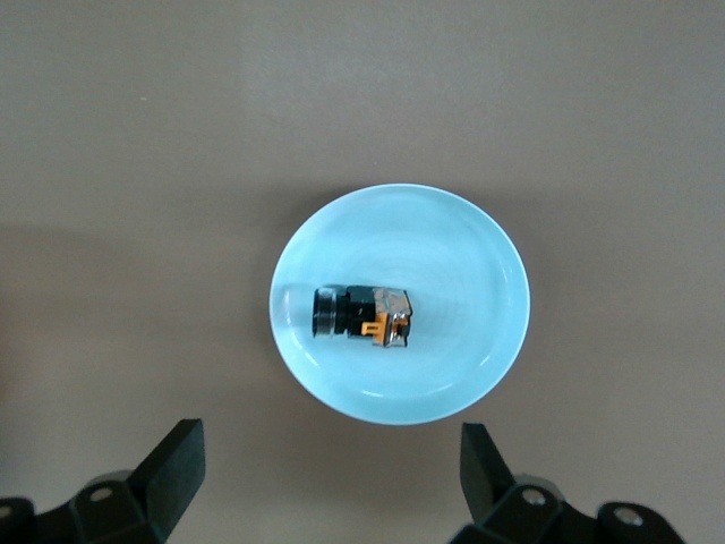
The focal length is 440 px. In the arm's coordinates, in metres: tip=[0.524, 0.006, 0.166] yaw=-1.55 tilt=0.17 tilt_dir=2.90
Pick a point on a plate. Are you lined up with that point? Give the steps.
Plate: pixel (416, 238)
Where the gripper would land: (356, 304)
Gap right in the picture ≈ 0.042 m
Gap up in the picture ≈ 0.039 m
Picture right, in the arm's axes = (cos(yaw), sin(yaw)) = (cos(-1.55), sin(-1.55)) = (0.021, -1.000)
Picture up, in the arm's axes = (-sin(yaw), cos(yaw)) = (1.000, 0.021)
Move = gap right · picture right + gap up · picture up = 0.042 · (0.021, -1.000) + 0.039 · (1.000, 0.021) = (0.040, -0.041) m
Target = tip + move = (0.524, 0.006) + (0.040, -0.041) = (0.564, -0.035) m
Length of the move = √(0.040² + (-0.041)²) = 0.057 m
Lined up (within 0.02 m)? 0.057 ≥ 0.02, so no
